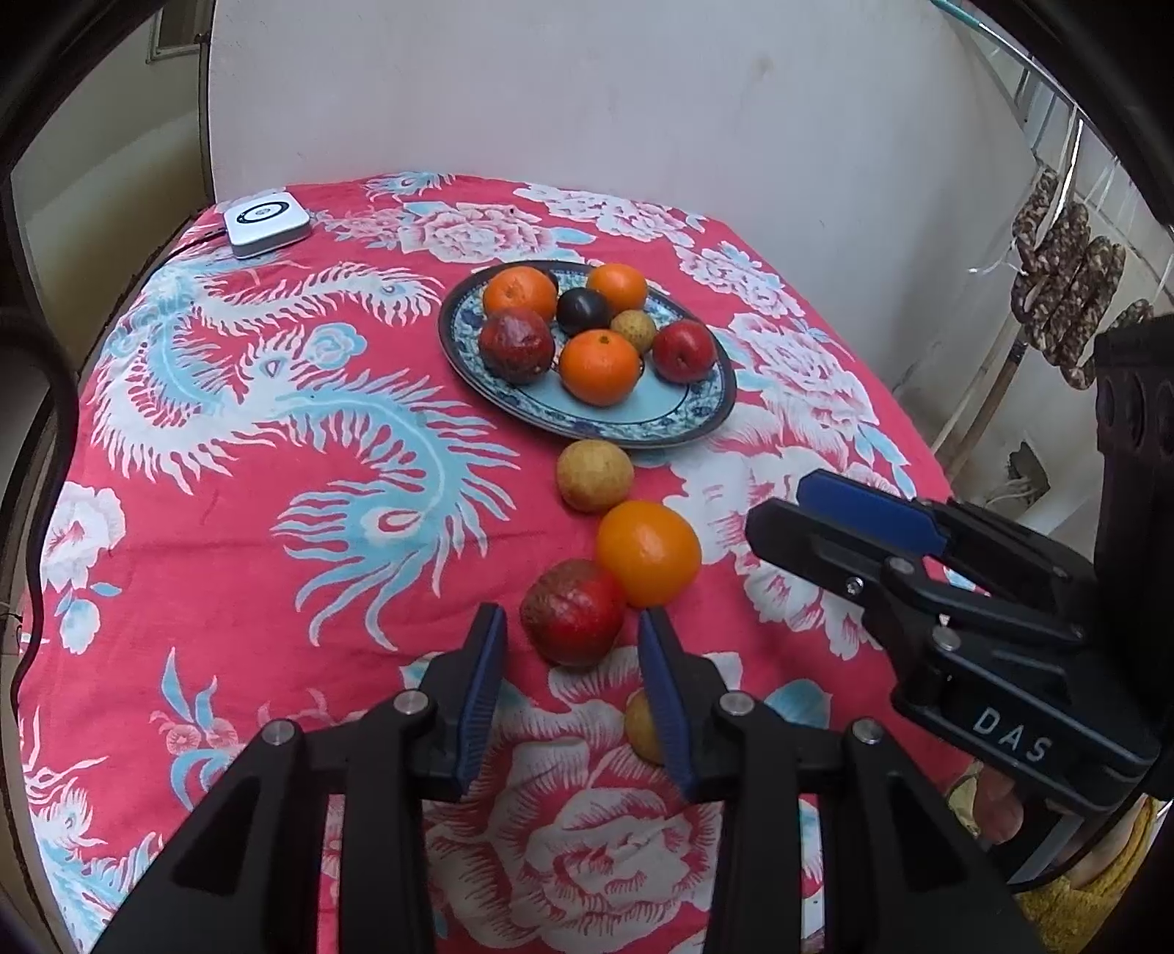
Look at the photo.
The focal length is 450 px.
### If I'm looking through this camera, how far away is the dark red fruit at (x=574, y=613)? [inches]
Seen from the camera, the dark red fruit at (x=574, y=613) lies at a depth of 4.5 in.

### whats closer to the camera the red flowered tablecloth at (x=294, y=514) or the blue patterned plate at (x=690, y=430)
Comparing how far the red flowered tablecloth at (x=294, y=514) and the blue patterned plate at (x=690, y=430) are from the camera, the nearer is the red flowered tablecloth.

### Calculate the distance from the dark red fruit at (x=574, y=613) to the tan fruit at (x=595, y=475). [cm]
The estimated distance from the tan fruit at (x=595, y=475) to the dark red fruit at (x=574, y=613) is 5.1 cm.

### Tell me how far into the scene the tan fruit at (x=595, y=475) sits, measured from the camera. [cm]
The distance from the camera to the tan fruit at (x=595, y=475) is 14.9 cm.

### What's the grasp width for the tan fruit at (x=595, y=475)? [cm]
The width across the tan fruit at (x=595, y=475) works out to 2.7 cm.

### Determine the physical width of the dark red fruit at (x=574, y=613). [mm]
Measured across, the dark red fruit at (x=574, y=613) comes to 28 mm.

